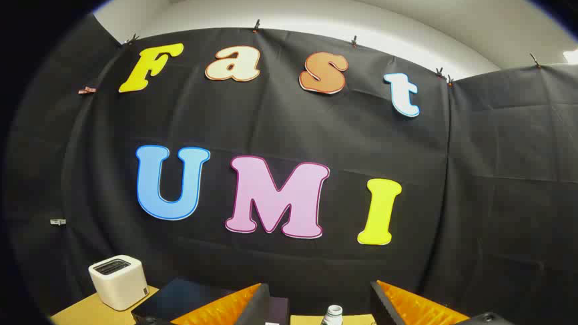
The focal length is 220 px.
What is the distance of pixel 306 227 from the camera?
769 mm

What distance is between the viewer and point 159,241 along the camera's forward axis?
711 mm

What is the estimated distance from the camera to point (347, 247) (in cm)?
76.6

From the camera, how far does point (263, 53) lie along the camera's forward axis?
2.960 feet

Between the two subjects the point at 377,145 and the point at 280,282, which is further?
the point at 377,145

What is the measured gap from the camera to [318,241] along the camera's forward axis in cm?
76.3

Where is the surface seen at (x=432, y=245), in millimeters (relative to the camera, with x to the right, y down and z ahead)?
(671, 437, 798)

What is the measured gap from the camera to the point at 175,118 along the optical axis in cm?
81.0

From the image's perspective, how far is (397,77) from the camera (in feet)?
3.12

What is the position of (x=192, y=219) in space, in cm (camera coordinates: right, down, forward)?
(-37.0, 22.6, 74.2)

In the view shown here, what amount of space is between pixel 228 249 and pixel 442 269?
3.198ft

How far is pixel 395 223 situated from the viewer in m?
0.80

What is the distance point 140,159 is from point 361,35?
131.0 centimetres

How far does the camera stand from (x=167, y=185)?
2.484 feet

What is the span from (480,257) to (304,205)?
2.750 feet

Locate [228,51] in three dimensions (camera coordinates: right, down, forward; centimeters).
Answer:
(-30.9, -62.1, 89.6)

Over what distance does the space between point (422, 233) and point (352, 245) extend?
13.95 inches

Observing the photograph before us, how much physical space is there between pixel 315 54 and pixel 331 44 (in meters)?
0.13

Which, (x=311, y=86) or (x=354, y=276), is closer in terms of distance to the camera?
(x=354, y=276)

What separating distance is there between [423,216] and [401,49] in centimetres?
109.6
